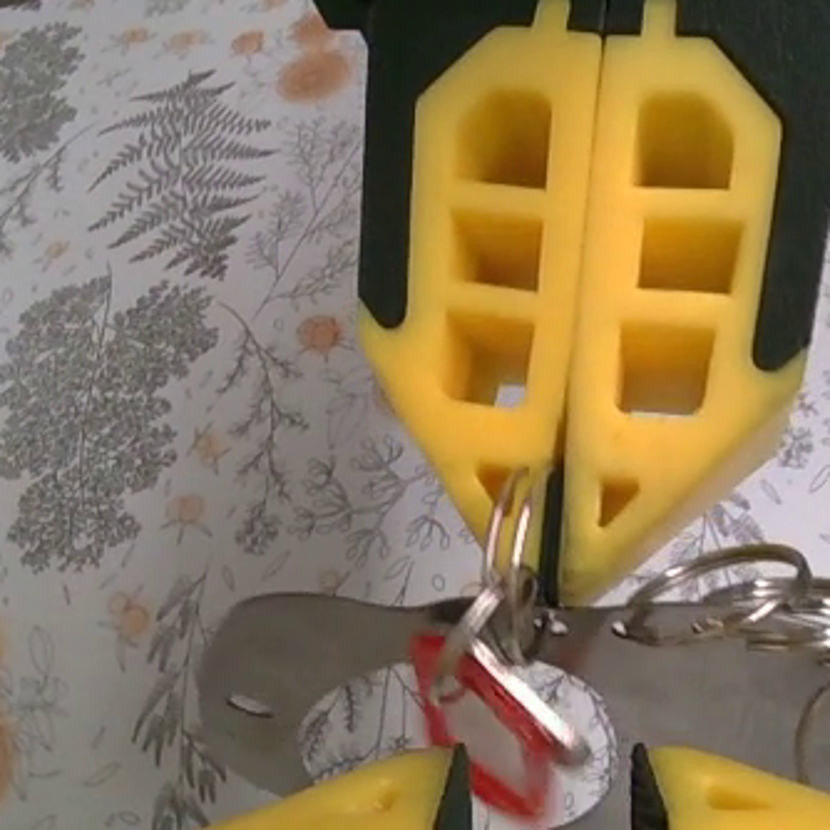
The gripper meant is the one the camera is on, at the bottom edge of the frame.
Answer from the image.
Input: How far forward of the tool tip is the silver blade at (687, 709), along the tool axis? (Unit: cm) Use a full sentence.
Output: Only counting the approach direction, the silver blade at (687, 709) is forward of the fingertip plane by 2.7 centimeters.
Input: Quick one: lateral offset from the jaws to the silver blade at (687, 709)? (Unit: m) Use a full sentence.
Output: To be in line with the silver blade at (687, 709), the fingertips should slide 0.018 meters to the right.
